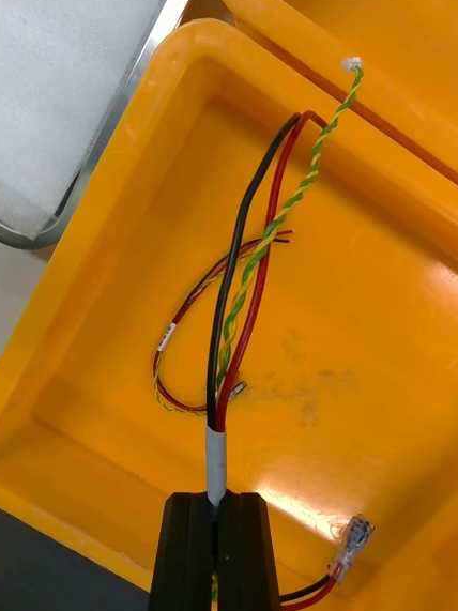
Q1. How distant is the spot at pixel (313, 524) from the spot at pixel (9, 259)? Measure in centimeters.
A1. 30.2 centimetres

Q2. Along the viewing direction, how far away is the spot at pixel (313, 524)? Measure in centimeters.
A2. 33.2 centimetres

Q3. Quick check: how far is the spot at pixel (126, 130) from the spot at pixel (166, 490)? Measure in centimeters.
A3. 26.5 centimetres

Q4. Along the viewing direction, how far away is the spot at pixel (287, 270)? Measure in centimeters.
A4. 27.4 centimetres

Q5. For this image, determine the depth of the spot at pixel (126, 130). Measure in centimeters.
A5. 19.5 centimetres

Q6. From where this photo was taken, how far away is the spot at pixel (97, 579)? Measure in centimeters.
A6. 133.3 centimetres

